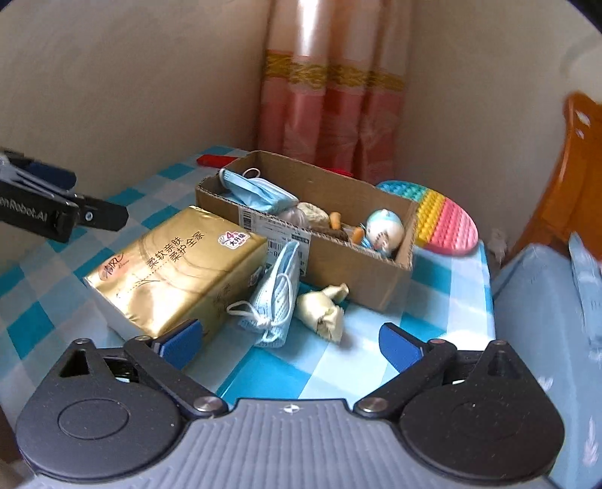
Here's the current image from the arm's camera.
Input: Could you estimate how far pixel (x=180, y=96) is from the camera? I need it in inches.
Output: 15.6 in
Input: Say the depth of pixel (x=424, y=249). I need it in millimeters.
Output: 359 mm
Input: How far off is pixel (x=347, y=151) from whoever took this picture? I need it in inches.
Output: 24.4 in
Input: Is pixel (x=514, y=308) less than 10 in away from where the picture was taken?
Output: no
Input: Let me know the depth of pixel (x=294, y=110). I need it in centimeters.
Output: 49.8 cm
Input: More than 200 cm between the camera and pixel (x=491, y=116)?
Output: no
